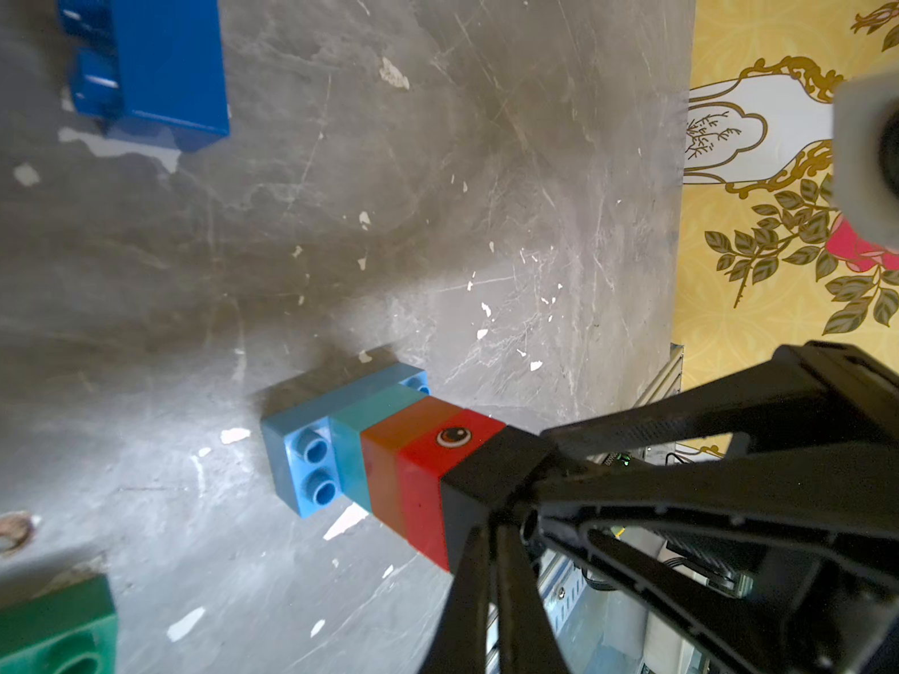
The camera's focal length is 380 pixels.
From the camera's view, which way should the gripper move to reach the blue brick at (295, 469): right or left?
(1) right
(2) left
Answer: 2
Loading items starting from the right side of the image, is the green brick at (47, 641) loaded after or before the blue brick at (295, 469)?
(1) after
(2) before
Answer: 1
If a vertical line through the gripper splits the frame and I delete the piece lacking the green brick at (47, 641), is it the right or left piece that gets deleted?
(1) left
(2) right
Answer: 2
